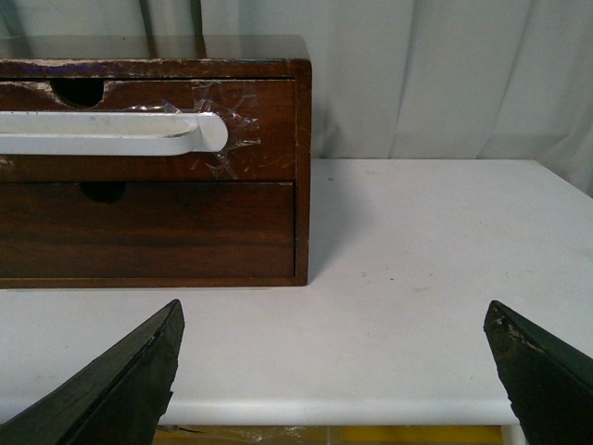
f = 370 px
Prompt: what's the forward distance to the drawer at column 69, row 234 from the fingertips along the gripper's pointing direction
Measure in cm. Tell me briefly.
Response: Approximately 21.0 cm.

Prompt: How far left/right must the TCP travel to sit in line with the drawer at column 69, row 234 (cm)? Tell me briefly.
Response: Approximately 21.7 cm to the left.

